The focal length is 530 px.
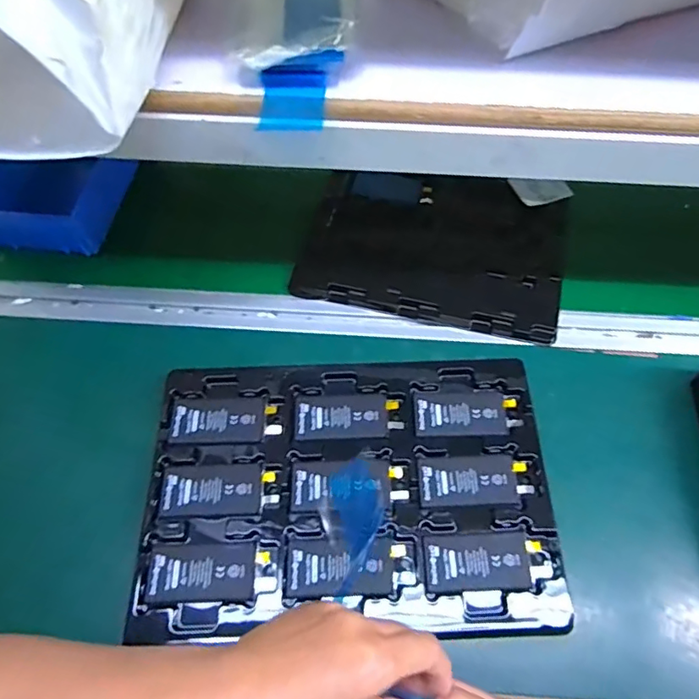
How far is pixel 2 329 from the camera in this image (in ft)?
2.399

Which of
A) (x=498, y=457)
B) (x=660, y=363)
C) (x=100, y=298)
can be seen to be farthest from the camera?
(x=100, y=298)

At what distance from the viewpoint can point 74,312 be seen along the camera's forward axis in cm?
57.1

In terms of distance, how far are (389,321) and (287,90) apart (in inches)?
9.62

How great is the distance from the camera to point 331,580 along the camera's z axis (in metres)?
0.409

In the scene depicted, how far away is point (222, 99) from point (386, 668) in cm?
35.2

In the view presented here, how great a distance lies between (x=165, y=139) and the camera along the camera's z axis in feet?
1.272

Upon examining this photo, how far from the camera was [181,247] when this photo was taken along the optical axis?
744mm

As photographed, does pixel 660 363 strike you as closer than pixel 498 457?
No

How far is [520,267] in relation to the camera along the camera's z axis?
0.562 metres

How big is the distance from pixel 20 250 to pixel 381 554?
1.644ft

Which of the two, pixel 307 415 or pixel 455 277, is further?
pixel 455 277

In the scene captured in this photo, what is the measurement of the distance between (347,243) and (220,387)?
8.25 inches

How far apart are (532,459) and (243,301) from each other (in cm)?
32.3

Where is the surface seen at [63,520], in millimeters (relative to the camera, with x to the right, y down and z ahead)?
(-471, 282, 900)

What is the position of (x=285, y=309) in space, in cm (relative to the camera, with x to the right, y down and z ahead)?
(-6.5, -4.2, 55.4)

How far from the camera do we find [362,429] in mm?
472

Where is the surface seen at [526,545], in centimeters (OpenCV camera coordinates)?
(14.4, 15.9, 42.0)

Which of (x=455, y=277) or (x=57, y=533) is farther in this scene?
(x=57, y=533)

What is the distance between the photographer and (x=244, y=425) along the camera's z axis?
47.7 cm

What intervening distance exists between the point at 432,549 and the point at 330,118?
1.079ft

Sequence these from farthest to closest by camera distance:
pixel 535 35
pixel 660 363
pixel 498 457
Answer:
pixel 660 363 → pixel 498 457 → pixel 535 35

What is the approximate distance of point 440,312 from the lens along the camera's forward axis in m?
0.532
